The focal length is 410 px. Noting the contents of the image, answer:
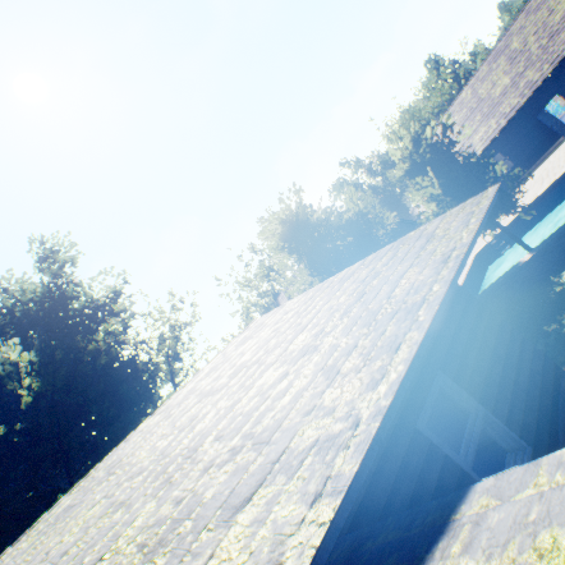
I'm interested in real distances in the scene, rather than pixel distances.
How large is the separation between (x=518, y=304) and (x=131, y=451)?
10902 mm

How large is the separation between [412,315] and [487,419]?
8.42ft

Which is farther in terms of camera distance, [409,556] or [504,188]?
[504,188]

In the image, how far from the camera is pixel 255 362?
7.14 m

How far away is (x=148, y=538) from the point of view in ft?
12.8

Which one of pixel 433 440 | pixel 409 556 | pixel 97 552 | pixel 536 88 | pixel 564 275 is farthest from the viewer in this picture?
pixel 536 88

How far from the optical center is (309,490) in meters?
2.74

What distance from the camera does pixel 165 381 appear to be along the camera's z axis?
41.4 meters

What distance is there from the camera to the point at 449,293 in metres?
4.19

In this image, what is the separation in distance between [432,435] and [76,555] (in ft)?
13.6

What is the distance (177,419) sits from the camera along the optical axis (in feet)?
24.3

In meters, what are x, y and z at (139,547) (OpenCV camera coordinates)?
(-1.19, 2.27, 3.88)

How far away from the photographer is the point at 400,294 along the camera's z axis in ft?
16.0

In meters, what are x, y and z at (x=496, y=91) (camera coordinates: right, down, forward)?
(15.94, -14.21, 27.78)

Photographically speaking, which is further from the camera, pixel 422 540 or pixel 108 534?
pixel 108 534

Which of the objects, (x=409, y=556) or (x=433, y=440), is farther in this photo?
(x=433, y=440)

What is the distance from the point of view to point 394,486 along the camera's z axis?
4388 millimetres

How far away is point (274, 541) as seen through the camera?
2561 mm

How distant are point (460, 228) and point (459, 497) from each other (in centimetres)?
411

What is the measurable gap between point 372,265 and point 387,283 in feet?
6.00

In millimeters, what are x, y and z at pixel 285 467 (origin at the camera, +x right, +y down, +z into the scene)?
(49, 1390, 3236)

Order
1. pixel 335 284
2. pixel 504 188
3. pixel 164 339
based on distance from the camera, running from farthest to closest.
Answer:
pixel 164 339 → pixel 504 188 → pixel 335 284

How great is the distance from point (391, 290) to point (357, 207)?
13147 mm
